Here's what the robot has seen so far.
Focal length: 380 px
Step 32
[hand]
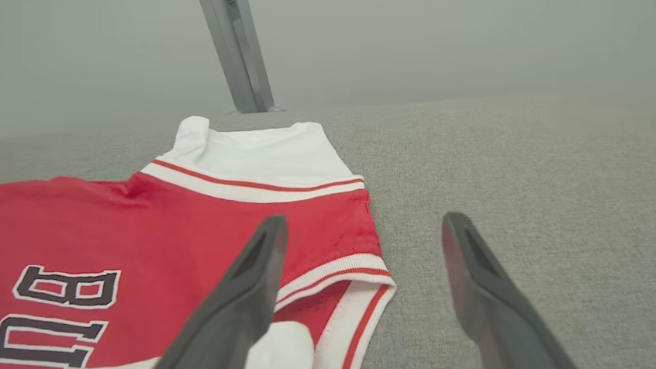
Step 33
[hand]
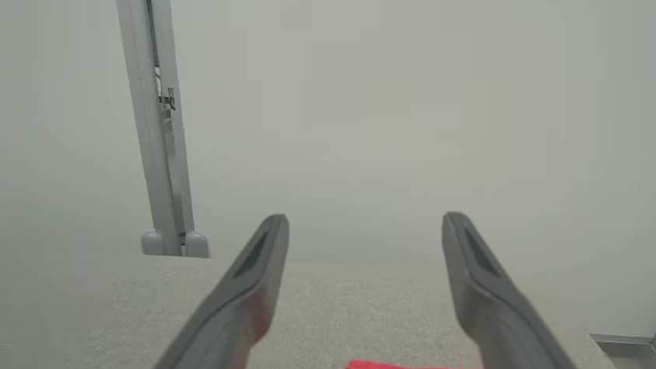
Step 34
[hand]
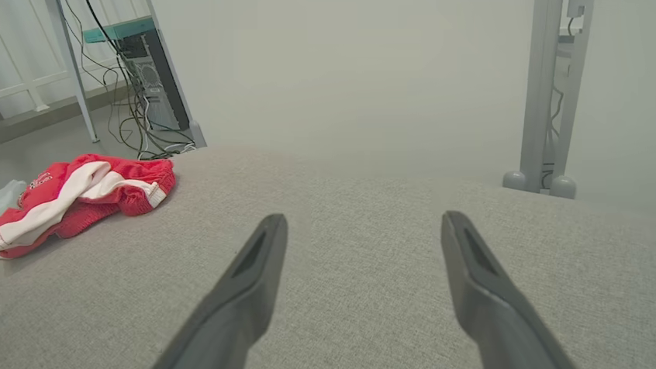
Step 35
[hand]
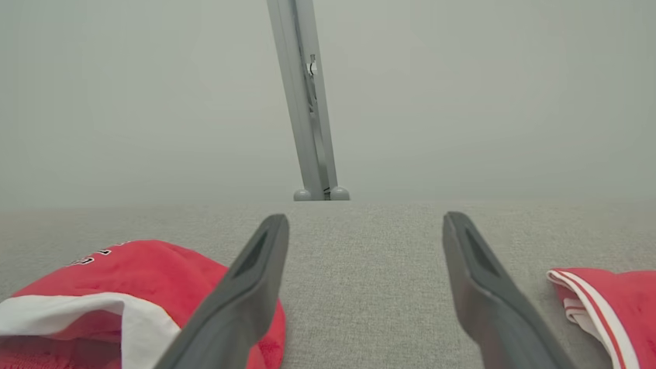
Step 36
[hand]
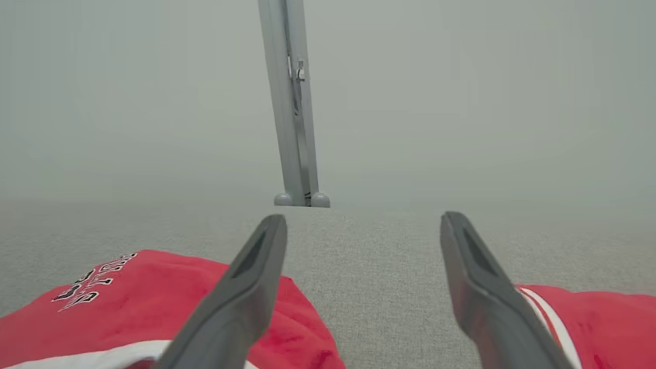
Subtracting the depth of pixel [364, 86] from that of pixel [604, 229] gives -10.8 in.
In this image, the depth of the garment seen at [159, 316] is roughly 9.0 in.
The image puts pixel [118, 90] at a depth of 30.6 in.
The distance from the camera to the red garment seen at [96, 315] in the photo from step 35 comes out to 8.5 in.
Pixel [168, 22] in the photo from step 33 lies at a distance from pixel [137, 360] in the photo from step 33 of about 19.6 in.
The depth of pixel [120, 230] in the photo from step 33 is 28.6 in.
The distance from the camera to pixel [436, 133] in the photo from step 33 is 24.0 in.
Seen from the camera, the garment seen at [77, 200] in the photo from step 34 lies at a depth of 17.3 in.
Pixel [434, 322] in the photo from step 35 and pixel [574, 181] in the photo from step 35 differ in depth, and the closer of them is pixel [434, 322] in the photo from step 35.
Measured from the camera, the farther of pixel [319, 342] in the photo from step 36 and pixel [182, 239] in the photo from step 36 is pixel [182, 239] in the photo from step 36.
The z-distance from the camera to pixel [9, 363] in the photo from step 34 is 11.4 in.
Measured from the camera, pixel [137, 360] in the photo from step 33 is 11.2 in away.
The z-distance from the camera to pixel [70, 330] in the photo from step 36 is 8.8 in.
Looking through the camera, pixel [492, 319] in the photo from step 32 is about 2.9 in away.
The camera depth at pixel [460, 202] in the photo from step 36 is 28.0 in.
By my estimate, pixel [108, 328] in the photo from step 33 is 12.5 in from the camera.
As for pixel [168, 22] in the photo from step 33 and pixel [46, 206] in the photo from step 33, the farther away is pixel [46, 206] in the photo from step 33.
